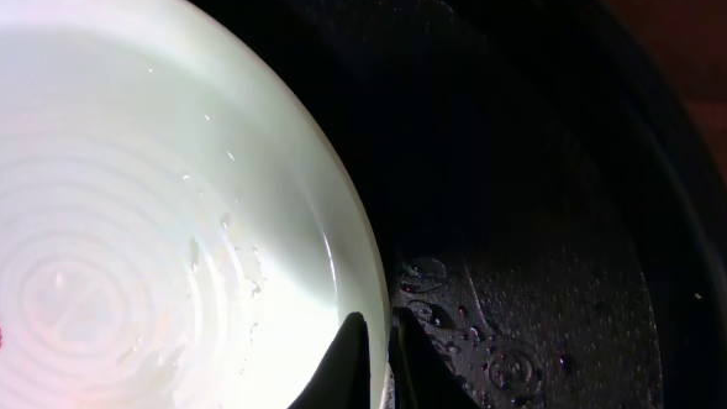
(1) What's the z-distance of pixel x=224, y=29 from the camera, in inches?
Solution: 4.2 in
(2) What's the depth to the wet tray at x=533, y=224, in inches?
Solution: 4.4 in
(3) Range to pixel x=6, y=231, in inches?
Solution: 4.7 in
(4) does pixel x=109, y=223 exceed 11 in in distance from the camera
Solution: no
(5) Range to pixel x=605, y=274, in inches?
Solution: 4.5 in
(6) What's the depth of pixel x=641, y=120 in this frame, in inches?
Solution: 4.2 in
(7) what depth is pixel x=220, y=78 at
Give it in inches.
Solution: 4.2 in
